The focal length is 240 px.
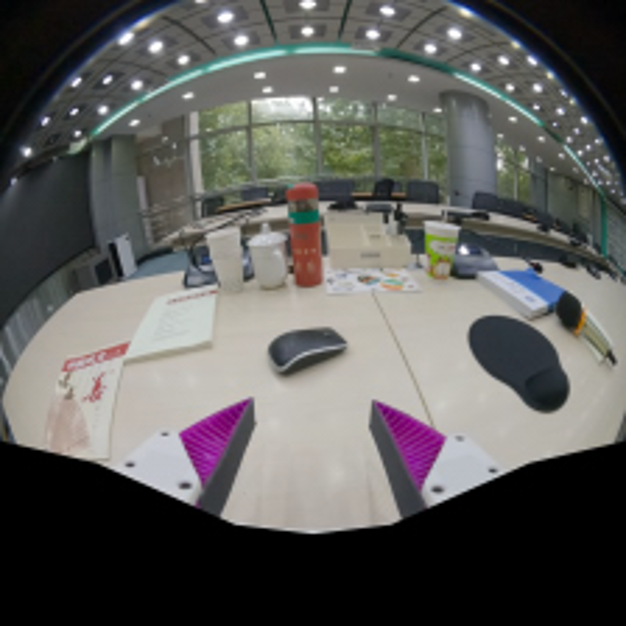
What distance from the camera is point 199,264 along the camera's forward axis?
64.0 cm

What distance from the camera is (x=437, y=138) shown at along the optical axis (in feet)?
13.842

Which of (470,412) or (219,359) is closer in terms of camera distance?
(470,412)

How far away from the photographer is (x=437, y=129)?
4.085m

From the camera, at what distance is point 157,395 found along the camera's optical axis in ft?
0.907

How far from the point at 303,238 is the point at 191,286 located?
1.052ft

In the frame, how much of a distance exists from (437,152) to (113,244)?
7207 mm

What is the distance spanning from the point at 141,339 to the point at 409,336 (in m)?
0.480

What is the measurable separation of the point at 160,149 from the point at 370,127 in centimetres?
470.3

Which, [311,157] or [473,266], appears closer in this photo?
[473,266]

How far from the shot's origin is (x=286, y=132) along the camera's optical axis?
162.51 inches

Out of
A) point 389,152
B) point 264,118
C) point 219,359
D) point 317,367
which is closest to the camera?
point 317,367

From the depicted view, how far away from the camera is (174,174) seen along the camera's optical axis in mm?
4034

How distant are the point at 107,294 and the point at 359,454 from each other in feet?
3.129

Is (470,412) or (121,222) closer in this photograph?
(470,412)

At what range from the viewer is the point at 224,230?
50.7 centimetres

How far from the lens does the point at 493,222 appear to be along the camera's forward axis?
157.6 centimetres

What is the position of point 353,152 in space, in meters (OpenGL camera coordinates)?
(0.880, 3.505, -4.482)

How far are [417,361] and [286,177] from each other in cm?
531.7

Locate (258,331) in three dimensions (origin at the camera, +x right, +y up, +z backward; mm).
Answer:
(-92, -32, -406)

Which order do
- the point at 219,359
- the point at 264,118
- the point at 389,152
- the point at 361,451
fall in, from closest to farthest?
the point at 361,451, the point at 219,359, the point at 264,118, the point at 389,152

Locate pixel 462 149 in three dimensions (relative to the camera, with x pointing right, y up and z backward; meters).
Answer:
(2.539, 2.769, -2.827)

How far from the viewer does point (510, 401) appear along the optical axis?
219mm
